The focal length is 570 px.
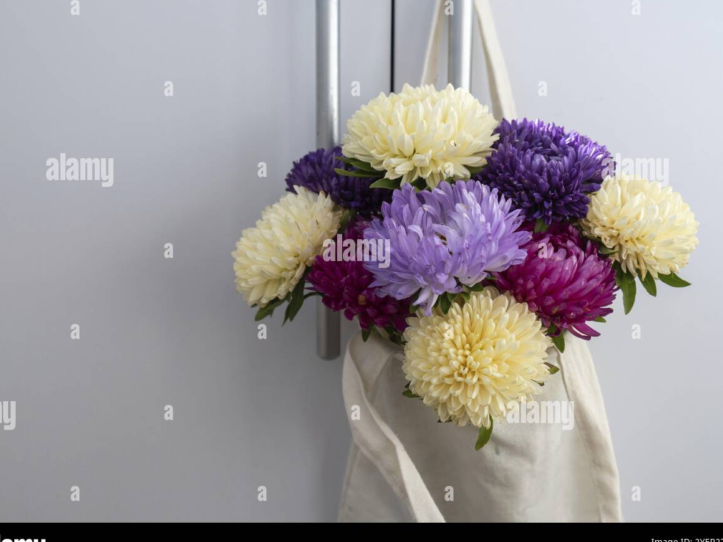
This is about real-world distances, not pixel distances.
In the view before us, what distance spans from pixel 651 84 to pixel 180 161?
18.5 inches

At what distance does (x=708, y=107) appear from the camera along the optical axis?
1.82ft

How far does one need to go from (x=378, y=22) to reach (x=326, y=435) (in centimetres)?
42

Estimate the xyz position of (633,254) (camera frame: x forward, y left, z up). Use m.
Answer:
(0.41, -0.19, 0.01)

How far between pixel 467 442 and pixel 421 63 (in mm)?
355

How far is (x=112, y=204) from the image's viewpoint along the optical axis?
1.90 feet

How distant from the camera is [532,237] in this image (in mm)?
395

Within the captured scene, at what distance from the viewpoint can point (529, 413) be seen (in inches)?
18.1

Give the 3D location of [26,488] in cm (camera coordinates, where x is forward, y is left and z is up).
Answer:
(60, 36, -23)

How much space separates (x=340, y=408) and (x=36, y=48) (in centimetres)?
48

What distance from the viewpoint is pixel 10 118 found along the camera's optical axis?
0.57 m

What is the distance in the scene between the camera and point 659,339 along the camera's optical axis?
22.7 inches

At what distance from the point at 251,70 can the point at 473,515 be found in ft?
1.54

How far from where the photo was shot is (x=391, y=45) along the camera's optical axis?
559mm

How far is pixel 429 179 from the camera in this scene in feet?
1.34

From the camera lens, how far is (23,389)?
1.95ft

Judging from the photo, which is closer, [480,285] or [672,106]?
[480,285]

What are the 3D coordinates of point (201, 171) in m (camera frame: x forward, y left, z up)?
(0.57, 0.16, 0.10)

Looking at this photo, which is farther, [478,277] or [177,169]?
[177,169]

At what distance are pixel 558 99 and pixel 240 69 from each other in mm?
314

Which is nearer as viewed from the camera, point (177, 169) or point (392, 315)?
point (392, 315)
